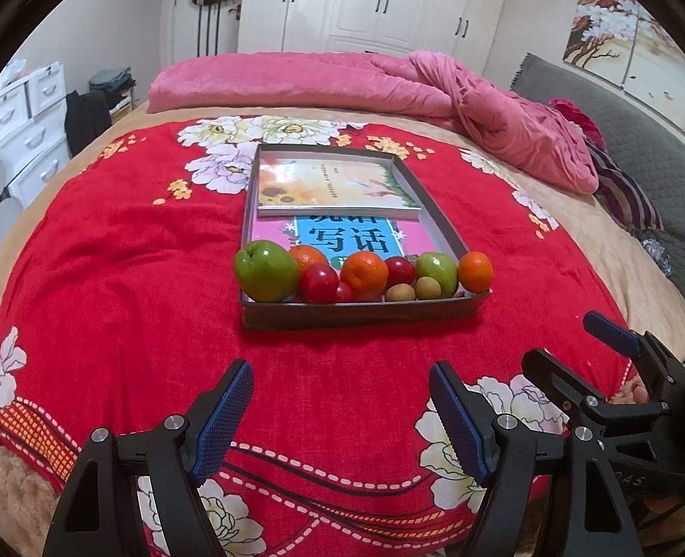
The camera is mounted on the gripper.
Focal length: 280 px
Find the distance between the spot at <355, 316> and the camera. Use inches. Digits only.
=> 8.7
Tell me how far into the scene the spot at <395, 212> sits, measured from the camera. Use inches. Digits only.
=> 13.6
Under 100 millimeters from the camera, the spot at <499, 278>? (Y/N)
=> N
